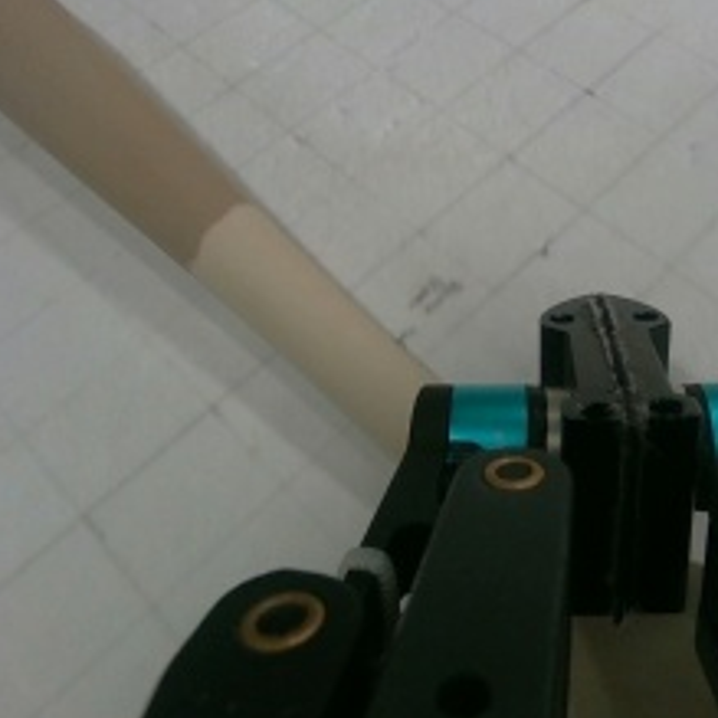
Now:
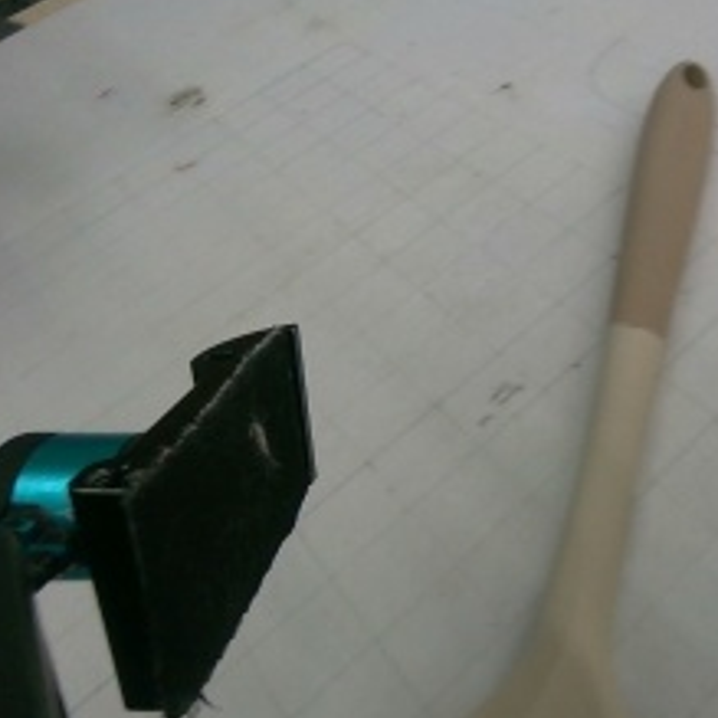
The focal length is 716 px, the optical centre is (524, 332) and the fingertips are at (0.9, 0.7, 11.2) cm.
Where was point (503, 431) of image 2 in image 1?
[437, 352]
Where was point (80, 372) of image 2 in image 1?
out of view
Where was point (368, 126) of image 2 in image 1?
out of view
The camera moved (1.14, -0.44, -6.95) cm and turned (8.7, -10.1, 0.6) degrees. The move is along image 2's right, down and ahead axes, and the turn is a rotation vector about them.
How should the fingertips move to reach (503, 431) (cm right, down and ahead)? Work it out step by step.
Same point in image 1: (437, 352)
Lens distortion: small
Corrected for the turn = (437, 352) rotated by (-8.7, 10.1, -0.6) degrees = (564, 462)
Parallax in x = 564 − 503 = 61 px
Pixels from centre = 564 − 524 = 40 px
Depth = (focal length × move right − pixels from centre × move ahead) ÷ parallax = (716 × 1.14 − 40 × (-6.95)) ÷ 61 = (816.24 − (-278)) ÷ 61 = 1094.24 ÷ 61 = 17.9 cm
Right of the camera = (x − centre x) × depth ÷ focal length = (503 − 524) × 17.9 ÷ 716 = -0.5 cm
Down from the camera = (y − centre y) × depth ÷ focal length = (431 − 332) × 17.9 ÷ 716 = 2.5 cm
From the fingertips = (right, down, depth) − fingertips = (-0.5, 2.5, 17.9) − (0.9, 0.7, 11.2) = (-1.4, 1.8, 6.7) cm
If I closed now, would that point be between the fingertips? no
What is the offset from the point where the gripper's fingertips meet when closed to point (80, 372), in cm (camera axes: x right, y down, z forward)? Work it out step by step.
Same point in image 1: out of view, so can't triangulate
Estimated depth ≈ 23.2 cm
Right of the camera = (x − centre x) × depth ÷ focal length = (80 − 524) × 23.2 ÷ 716 = -14.4 cm
Down from the camera = (y − centre y) × depth ÷ focal length = (372 − 332) × 23.2 ÷ 716 = 1.3 cm
From the fingertips = (right, down, depth) − fingertips = (-14.4, 1.3, 23.2) − (0.9, 0.7, 11.2) = (-15.3, 0.6, 12.0) cm
If I closed now, would that point be between the fingertips? no
